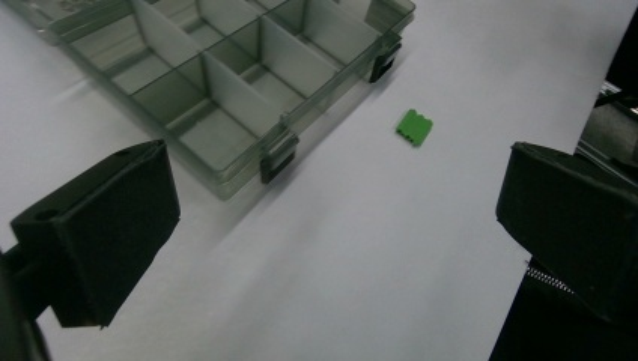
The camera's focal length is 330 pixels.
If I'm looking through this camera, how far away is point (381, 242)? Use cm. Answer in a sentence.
Point (381, 242) sits about 19.6 centimetres away.
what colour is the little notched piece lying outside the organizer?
It's green.
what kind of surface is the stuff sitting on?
a plain, pale white-grey surface
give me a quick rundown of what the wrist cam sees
A clear, grey-tinted plastic organizer box with divided compartments sits at the top left, with dark latches along its edge. A small notched piece lies on its own to the right of it. Two black gripper fingers come in from the left and right sides of the view.
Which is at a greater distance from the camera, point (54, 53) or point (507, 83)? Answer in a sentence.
Point (507, 83) sits farther back.
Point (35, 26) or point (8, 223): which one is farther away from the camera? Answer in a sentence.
The farther one is point (35, 26).
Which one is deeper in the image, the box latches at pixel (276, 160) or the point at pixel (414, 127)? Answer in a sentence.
I'd go with the point at pixel (414, 127).
